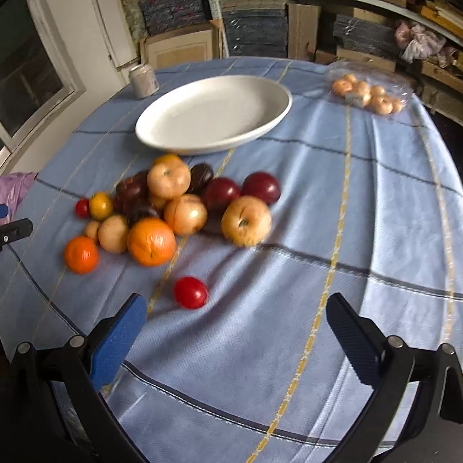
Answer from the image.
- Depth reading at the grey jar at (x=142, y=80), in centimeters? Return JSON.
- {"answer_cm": 40.2}
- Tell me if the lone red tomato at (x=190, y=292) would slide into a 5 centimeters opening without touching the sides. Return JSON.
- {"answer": true}
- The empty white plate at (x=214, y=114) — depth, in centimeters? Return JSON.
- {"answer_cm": 33.3}
